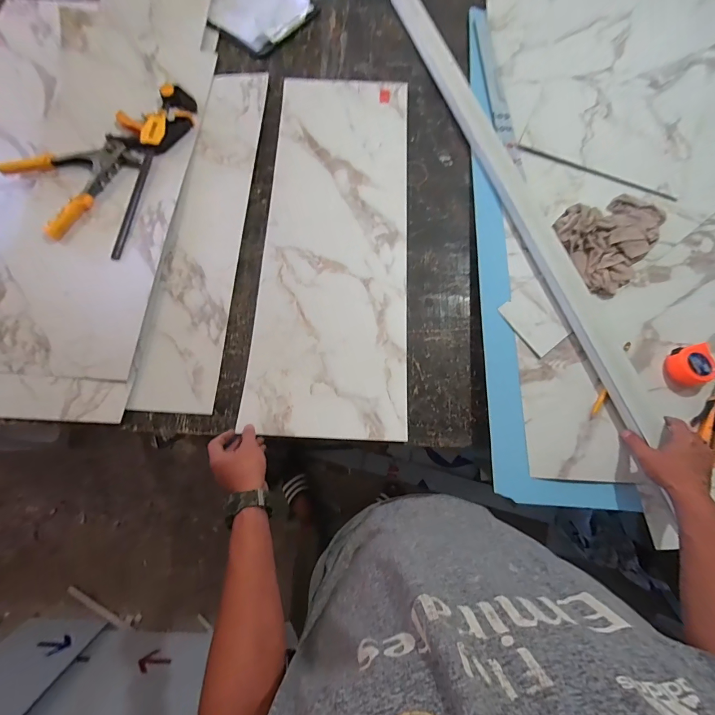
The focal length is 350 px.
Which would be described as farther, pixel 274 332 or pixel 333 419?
pixel 274 332

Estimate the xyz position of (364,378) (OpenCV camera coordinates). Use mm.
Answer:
(14, 40, 653)

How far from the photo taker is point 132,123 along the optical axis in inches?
32.27

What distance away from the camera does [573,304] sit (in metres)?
0.66

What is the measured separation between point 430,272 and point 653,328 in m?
0.44

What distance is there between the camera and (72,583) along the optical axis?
1.34 meters

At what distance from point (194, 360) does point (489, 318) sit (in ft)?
1.85

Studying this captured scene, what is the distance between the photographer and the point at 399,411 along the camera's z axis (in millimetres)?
634

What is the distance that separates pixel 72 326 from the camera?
677mm

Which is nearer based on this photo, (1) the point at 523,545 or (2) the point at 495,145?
(1) the point at 523,545

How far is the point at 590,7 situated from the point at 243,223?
112.7cm

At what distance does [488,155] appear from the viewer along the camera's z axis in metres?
0.78

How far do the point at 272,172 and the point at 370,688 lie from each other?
0.88m

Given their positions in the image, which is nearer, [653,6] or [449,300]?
[449,300]

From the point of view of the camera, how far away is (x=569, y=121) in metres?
0.85

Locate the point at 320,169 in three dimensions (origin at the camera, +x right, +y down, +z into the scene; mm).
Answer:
(-85, -433, 804)

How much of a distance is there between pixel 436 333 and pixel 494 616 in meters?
0.48

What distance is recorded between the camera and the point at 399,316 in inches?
27.40

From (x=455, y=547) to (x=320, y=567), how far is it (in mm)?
251

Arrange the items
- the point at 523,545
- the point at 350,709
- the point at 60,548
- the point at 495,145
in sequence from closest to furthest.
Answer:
the point at 350,709
the point at 523,545
the point at 495,145
the point at 60,548

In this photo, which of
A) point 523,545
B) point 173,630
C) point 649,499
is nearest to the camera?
point 523,545

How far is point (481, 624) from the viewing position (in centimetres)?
27.5

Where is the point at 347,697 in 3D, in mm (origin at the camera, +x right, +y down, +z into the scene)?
(-6, 226, 232)
